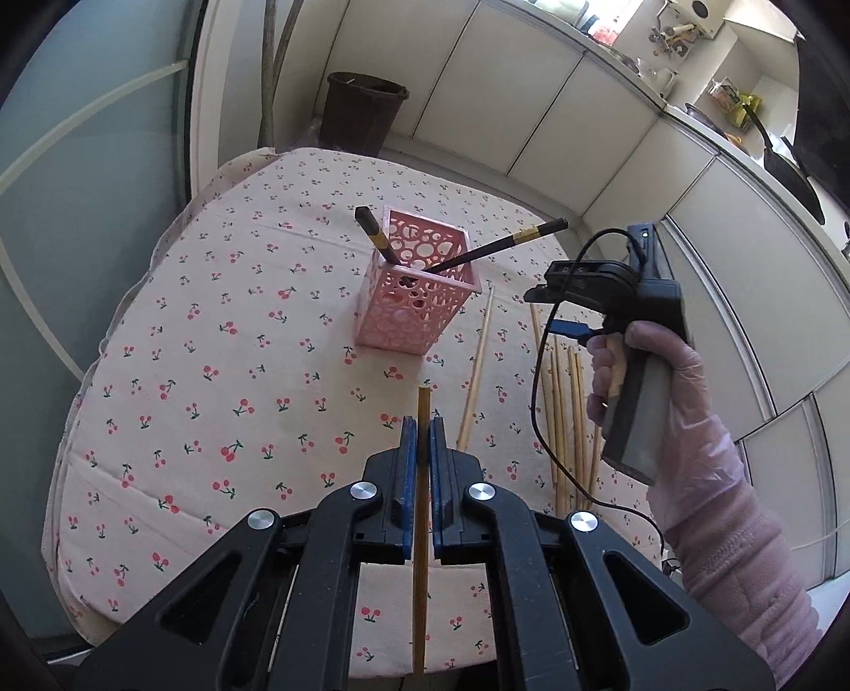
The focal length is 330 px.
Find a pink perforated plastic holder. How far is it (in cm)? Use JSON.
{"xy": [405, 305], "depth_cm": 24.5}
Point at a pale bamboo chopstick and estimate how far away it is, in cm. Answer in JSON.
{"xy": [476, 368], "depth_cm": 31.8}
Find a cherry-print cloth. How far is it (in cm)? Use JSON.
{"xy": [231, 394], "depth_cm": 21.8}
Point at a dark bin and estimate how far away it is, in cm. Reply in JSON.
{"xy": [361, 106], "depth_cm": 72.0}
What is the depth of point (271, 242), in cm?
31.3
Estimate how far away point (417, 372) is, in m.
0.294
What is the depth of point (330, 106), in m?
0.742
